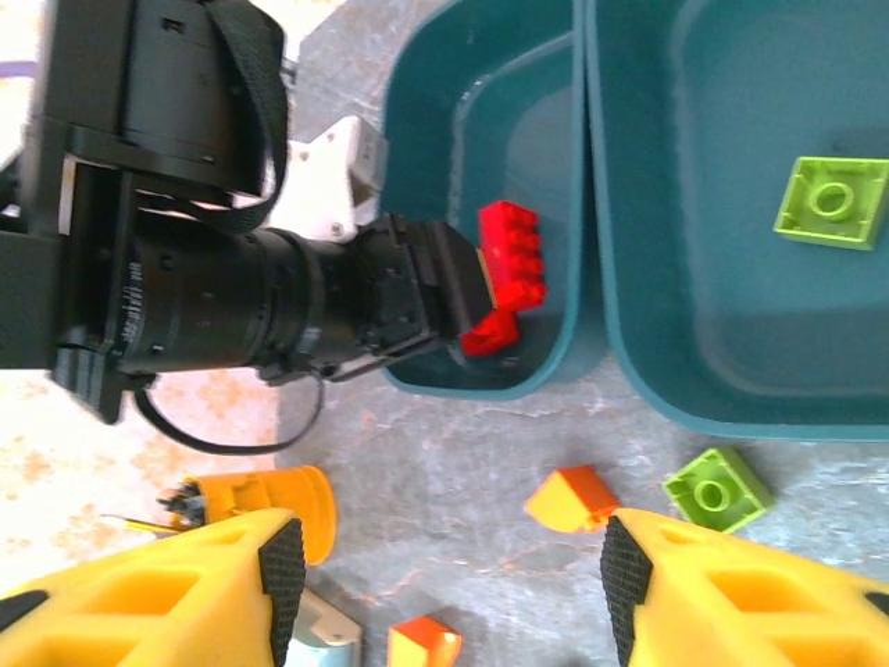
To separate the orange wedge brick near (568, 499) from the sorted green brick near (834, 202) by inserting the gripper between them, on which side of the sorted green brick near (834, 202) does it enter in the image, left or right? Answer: left
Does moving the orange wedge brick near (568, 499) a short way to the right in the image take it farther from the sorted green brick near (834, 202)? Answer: no
